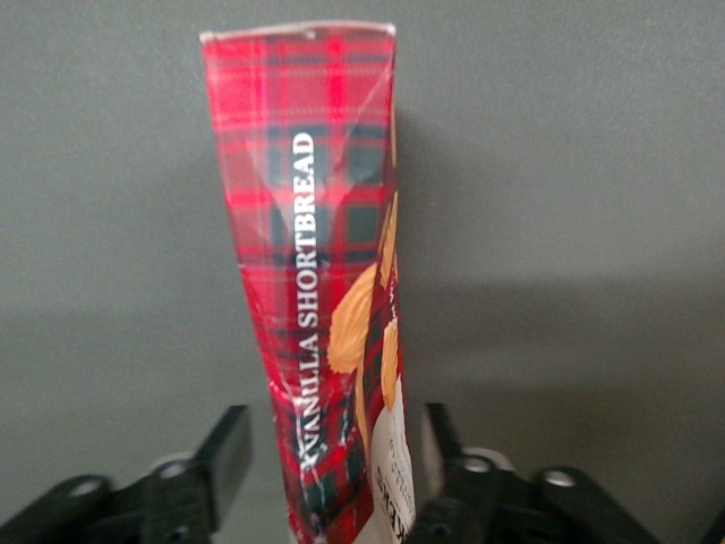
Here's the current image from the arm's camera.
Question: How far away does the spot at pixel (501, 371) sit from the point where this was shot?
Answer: Around 0.212 meters

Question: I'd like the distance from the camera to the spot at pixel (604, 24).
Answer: Around 0.180 meters

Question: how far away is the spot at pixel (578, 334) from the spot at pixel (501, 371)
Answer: Around 0.040 meters

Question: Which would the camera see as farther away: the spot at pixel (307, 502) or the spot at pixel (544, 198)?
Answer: The spot at pixel (544, 198)

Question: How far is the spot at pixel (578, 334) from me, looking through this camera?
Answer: Around 0.209 meters

